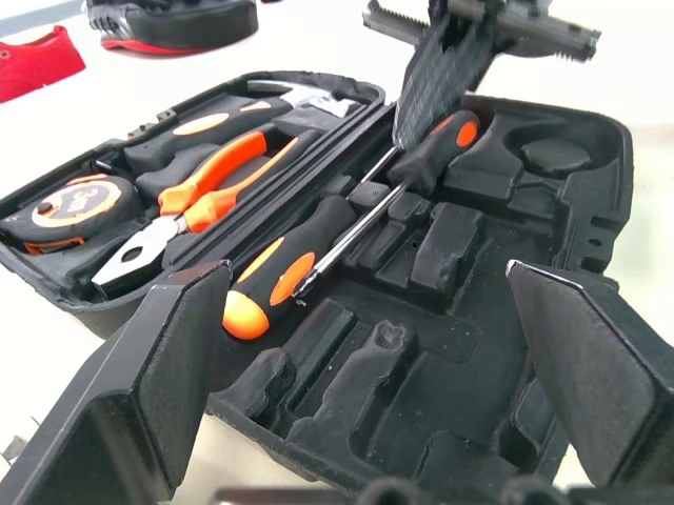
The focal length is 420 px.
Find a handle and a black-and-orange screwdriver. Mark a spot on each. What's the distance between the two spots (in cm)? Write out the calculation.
Handle: at (258, 299), depth: about 16.7 cm
Black-and-orange screwdriver: at (284, 273), depth: about 17.6 cm
Offset in the image plane: about 1.4 cm
Depth offset = 17.6 - 16.7 = 0.9 cm
Total distance = sqrt(offset in the image plane^2 + depth offset^2) = sqrt(1.4^2 + 0.9^2) = 1.7 cm
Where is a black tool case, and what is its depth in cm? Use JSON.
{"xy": [398, 374], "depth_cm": 14.6}
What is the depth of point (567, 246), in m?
0.167
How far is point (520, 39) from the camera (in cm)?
19.7
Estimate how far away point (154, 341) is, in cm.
6.6
